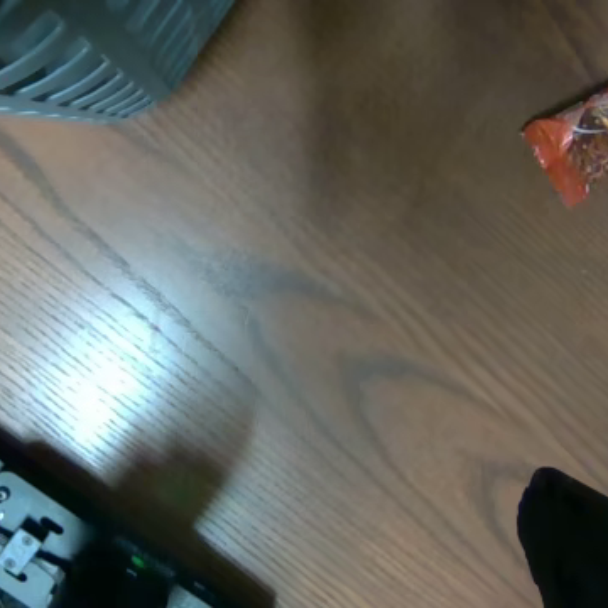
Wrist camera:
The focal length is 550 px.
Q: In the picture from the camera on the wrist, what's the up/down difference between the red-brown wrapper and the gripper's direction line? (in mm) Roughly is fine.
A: Up 24 mm
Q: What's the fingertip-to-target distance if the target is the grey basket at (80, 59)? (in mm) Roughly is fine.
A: 121 mm
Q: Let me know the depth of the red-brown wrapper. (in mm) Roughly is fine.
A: 304 mm
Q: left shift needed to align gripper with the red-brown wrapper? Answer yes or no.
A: No
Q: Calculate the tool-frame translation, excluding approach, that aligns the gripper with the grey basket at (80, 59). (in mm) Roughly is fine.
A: Left 47 mm; up 67 mm
